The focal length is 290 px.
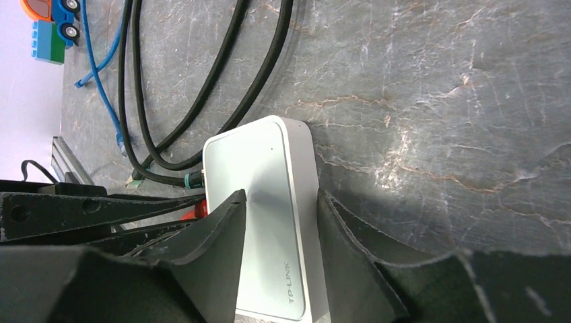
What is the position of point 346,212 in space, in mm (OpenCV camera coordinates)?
(23, 19, 109)

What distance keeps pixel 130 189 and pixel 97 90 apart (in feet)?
0.663

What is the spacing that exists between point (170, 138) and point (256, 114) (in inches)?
4.45

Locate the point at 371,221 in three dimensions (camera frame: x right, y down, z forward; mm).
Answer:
(41, 28, 135)

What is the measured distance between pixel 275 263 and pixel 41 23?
1.989 feet

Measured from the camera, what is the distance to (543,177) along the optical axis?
0.308 feet

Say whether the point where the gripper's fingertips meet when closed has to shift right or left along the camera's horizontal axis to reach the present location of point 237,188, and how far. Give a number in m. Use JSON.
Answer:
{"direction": "left", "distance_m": 0.025}

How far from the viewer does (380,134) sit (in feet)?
0.433

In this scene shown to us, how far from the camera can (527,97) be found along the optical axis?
0.097 meters

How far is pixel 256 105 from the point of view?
0.190m

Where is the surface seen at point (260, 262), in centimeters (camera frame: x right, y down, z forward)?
(-1.2, 5.2, 15.2)

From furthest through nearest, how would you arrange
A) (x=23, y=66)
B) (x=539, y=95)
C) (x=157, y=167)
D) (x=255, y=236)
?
(x=23, y=66) > (x=157, y=167) > (x=255, y=236) > (x=539, y=95)

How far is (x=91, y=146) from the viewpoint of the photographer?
46.4cm

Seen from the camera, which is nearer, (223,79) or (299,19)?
(299,19)

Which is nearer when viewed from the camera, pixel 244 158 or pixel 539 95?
pixel 539 95

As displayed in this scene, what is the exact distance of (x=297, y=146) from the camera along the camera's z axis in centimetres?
14.5

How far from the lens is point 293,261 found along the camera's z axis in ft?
0.450

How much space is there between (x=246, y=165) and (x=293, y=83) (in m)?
0.055

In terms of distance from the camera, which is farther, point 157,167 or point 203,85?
point 157,167

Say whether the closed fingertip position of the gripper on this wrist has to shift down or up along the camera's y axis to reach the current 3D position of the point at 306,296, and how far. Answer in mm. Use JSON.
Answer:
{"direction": "down", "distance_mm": 44}

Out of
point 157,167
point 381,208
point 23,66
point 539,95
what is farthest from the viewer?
point 23,66

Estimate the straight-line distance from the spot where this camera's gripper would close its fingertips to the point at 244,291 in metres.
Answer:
0.059

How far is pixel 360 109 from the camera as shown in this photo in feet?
0.455

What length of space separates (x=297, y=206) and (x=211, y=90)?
133 millimetres

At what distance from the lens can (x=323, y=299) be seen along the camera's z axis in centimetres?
13.9

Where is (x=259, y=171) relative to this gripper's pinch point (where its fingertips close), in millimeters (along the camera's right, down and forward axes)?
(-11, -12, 1)

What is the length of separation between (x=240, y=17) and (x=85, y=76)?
42.5 cm
